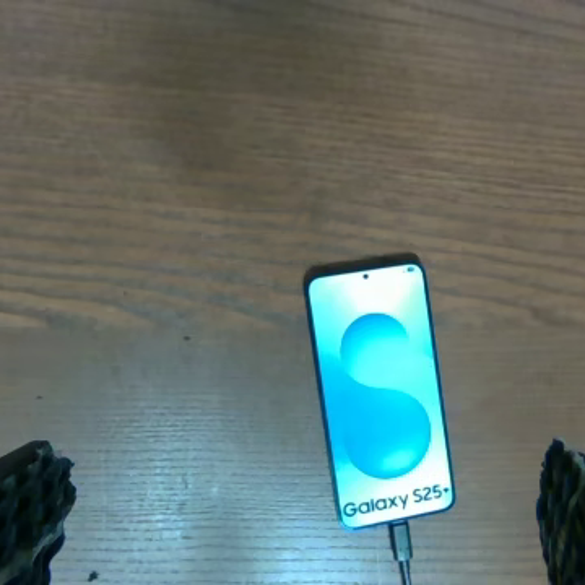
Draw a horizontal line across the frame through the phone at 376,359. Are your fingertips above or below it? In the frame, the fingertips are below the phone at 376,359.
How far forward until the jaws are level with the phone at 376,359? It's 19.8 cm.
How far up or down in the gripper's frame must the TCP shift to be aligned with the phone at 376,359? Shift 10.4 cm down.
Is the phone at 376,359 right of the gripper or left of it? The answer is right.
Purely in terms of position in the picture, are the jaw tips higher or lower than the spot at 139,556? In the picture, the jaw tips appear higher than the spot at 139,556.
